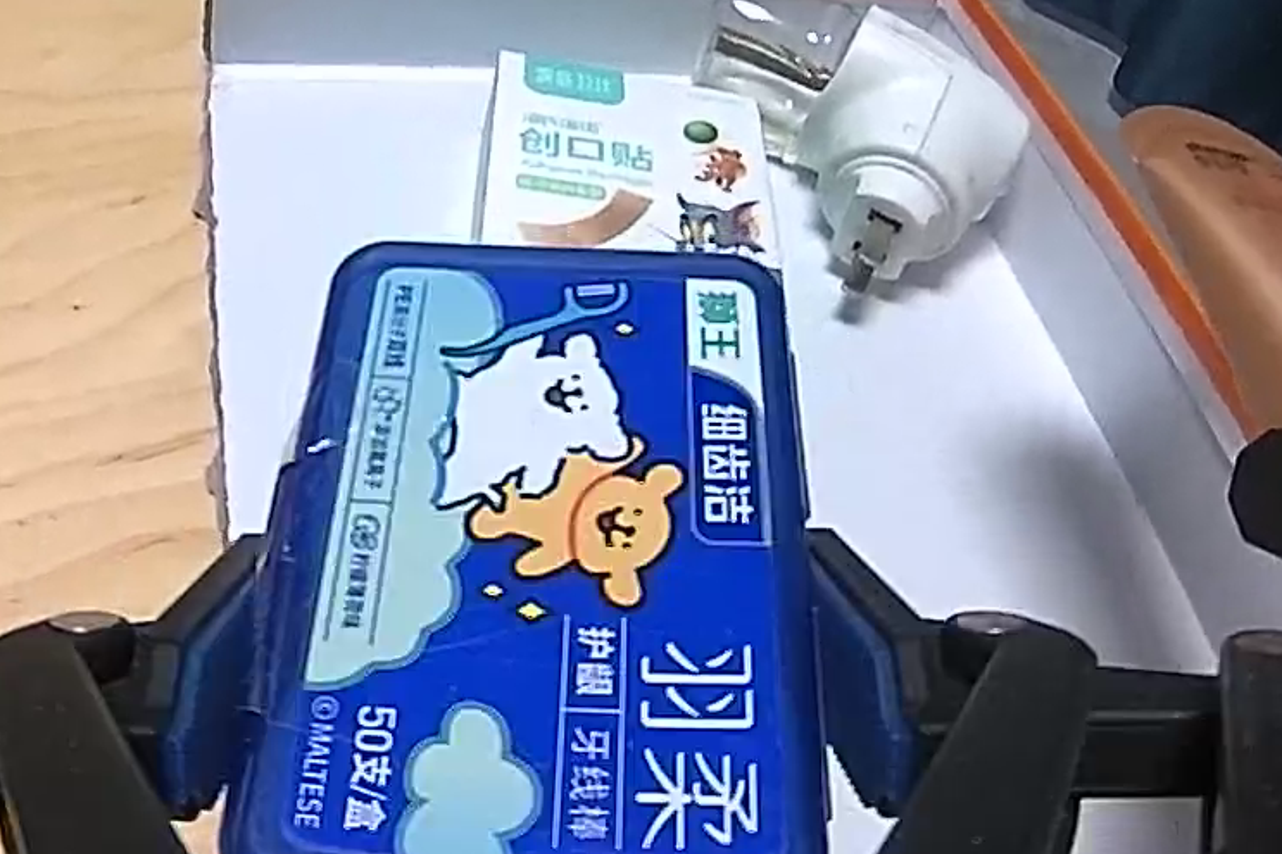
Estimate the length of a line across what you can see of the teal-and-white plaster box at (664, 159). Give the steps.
Physical size ~ 6.9 cm
Edge pixels: (485, 145), (766, 167)
Apparent size = sqrt((766 - 485)**2 + (167 - 145)**2) = 282 px
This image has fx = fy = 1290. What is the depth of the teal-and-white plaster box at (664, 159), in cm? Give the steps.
Distance from the camera = focal length * physical size / apparent size = 1290 * 6.9 / 282 = 31.6 cm
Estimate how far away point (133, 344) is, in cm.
28.2
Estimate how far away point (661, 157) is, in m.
0.308
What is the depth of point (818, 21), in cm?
34.4
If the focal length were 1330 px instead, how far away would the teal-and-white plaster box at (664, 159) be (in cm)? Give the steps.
Distance from the camera = focal length * physical size / apparent size = 1330 * 6.9 / 282 = 32.5 cm
